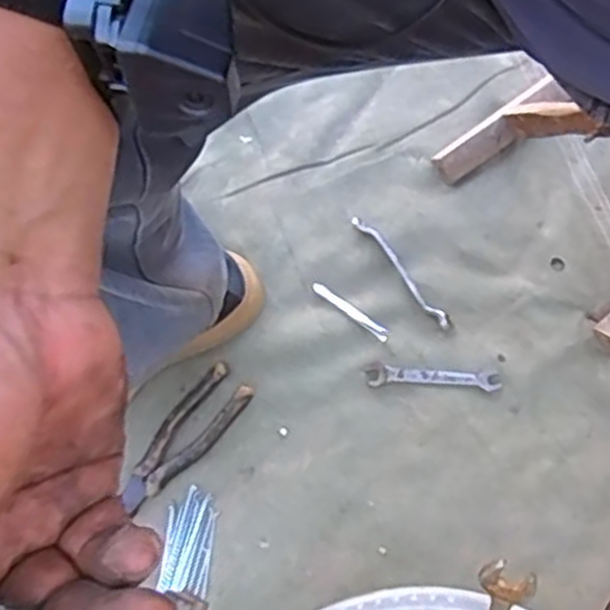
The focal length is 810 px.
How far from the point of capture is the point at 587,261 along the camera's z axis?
0.745 m

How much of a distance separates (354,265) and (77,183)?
530 millimetres

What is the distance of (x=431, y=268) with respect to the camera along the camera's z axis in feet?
2.468

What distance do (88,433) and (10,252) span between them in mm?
56

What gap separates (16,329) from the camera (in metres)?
0.218

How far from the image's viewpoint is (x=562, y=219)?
761 mm

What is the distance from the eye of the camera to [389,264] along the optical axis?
2.473ft

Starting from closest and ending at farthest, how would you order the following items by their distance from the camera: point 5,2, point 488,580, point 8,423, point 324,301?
point 8,423
point 5,2
point 488,580
point 324,301

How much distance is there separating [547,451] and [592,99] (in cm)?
38.0

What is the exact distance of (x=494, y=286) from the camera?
747 millimetres

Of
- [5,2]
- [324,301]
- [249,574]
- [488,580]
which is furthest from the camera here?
[324,301]

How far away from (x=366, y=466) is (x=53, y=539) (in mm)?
483

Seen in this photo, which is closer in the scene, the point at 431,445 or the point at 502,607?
the point at 502,607

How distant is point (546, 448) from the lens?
0.688 m

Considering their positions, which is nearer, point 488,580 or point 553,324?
point 488,580

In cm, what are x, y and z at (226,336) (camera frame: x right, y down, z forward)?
(-6.7, 2.7, 73.4)

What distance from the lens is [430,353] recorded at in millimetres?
726

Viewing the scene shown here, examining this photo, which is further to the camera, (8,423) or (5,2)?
(5,2)

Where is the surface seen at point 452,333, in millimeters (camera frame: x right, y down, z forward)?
(135, 26, 729)

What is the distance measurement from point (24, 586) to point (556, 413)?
55.4 centimetres

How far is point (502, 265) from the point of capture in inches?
29.69

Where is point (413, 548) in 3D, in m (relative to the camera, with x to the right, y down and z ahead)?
(0.091, 0.200, 0.674)

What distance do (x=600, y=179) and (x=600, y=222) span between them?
0.145 feet
